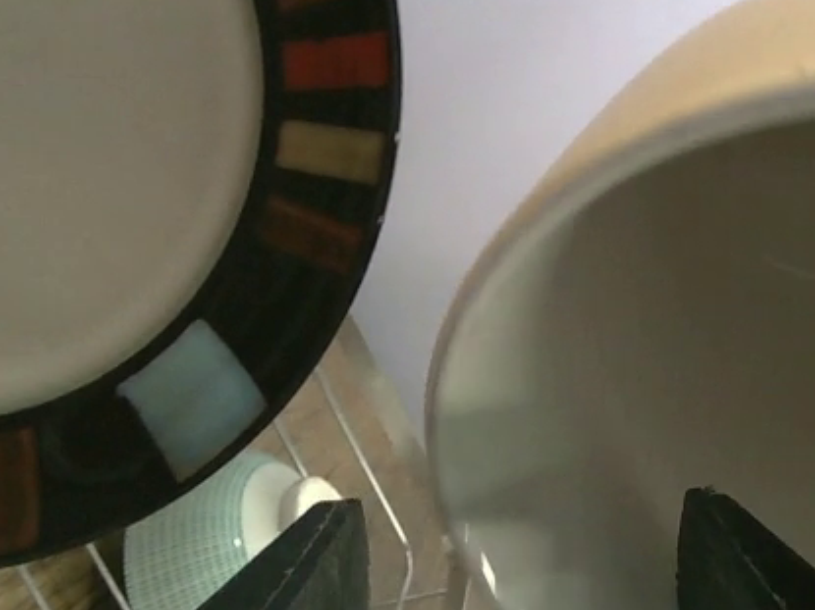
Relative to the gripper's fingertips, the dark-rimmed plate at (330, 61) is positioned 0.04m to the left, 0.04m up and 0.10m forward.
